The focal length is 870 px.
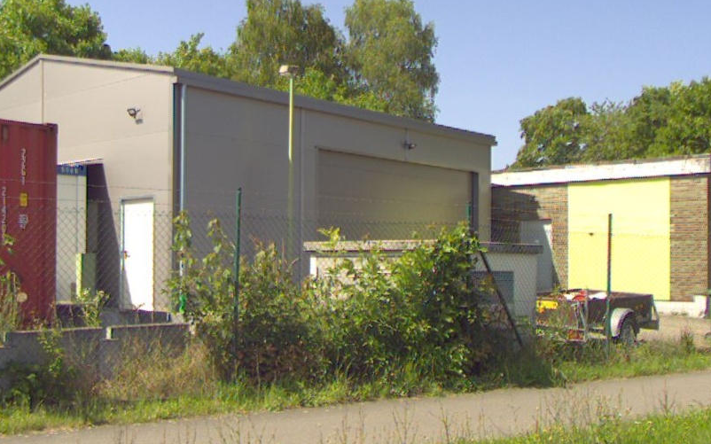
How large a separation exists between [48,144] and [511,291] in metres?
6.50

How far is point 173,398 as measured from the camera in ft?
26.5

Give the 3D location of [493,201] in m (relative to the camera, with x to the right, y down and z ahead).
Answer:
(3.95, -0.56, 26.89)

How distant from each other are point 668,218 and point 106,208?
14535mm

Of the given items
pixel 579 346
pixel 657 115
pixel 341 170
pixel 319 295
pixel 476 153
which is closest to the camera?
pixel 319 295

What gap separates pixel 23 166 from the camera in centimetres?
1047

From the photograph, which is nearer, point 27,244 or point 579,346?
point 27,244

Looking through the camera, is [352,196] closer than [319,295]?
No

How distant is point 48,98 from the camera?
18.7 metres

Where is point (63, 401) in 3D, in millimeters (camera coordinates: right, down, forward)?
(-2645, 1567, 7595)

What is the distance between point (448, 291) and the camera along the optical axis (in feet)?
35.0

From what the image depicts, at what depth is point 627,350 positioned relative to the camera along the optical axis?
12.6 meters

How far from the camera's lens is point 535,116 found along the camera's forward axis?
75655 mm

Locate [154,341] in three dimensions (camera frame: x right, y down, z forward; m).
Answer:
(-2.06, 1.18, 8.75)

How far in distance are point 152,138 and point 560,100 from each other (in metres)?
64.2

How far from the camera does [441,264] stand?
35.2ft

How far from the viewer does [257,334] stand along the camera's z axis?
9093mm

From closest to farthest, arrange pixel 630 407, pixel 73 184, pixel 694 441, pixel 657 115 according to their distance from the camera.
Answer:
pixel 694 441
pixel 630 407
pixel 73 184
pixel 657 115

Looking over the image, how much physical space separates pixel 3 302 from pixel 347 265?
3.98m

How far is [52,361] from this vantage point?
776 cm

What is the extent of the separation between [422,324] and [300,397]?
82.1 inches

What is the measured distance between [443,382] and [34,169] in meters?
5.60
